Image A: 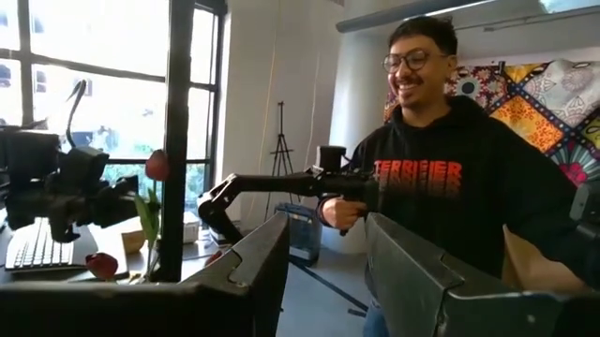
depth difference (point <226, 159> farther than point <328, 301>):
1.06 metres.
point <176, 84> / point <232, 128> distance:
3.05 metres.
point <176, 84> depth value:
0.55 metres.
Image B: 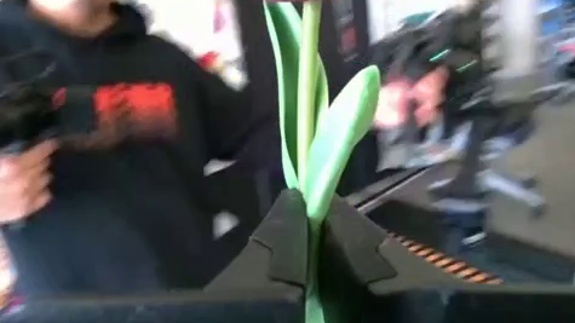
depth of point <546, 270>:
2.00 metres.
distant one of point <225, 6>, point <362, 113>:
Point <225, 6>.
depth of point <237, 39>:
2.03 metres.
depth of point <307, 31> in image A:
3.57 metres.
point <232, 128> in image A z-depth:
3.52 metres.
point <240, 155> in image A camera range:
3.62 metres.
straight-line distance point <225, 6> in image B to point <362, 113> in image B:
2.06 metres.
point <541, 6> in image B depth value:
3.45 metres.
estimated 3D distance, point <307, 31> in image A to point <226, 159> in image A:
1.77 metres.
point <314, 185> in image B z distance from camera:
0.10 metres.
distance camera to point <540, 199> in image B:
2.59 metres.
